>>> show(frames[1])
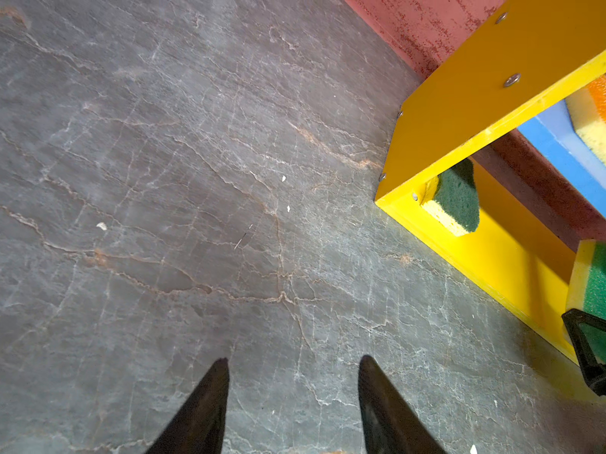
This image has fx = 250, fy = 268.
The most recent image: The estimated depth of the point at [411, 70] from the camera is 46.0cm.
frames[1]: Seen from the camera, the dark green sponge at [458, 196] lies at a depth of 31.1cm.
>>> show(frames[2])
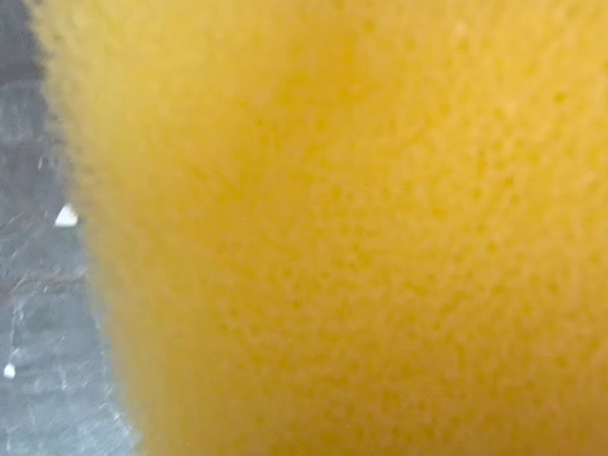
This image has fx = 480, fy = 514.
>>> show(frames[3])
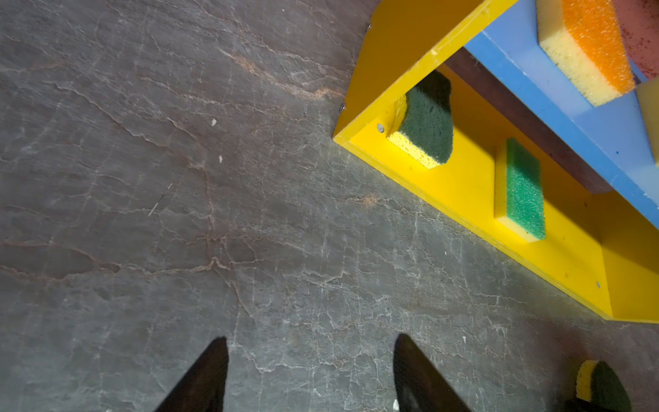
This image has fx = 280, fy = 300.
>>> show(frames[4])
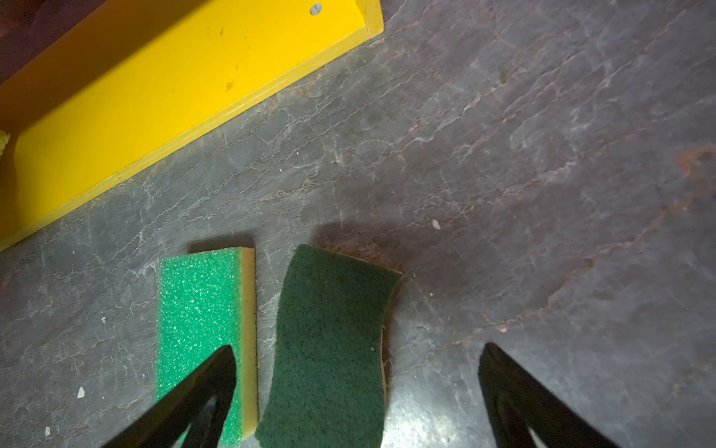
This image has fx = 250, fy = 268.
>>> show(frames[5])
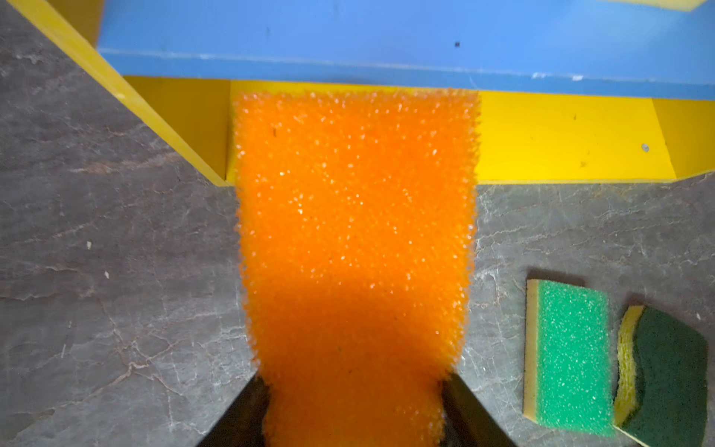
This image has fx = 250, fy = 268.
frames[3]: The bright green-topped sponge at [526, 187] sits 37.2cm from the camera.
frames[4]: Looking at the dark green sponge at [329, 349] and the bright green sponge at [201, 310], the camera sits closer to the dark green sponge.
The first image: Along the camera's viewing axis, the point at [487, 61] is 24.3cm out.
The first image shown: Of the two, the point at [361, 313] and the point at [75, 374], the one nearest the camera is the point at [75, 374].
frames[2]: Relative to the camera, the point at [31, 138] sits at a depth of 23.3cm.
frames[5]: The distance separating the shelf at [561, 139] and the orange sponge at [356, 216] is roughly 32.4cm.
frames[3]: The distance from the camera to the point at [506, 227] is 36.2cm.
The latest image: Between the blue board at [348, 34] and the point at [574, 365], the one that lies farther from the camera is the point at [574, 365].
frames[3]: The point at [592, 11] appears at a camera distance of 20.0cm.
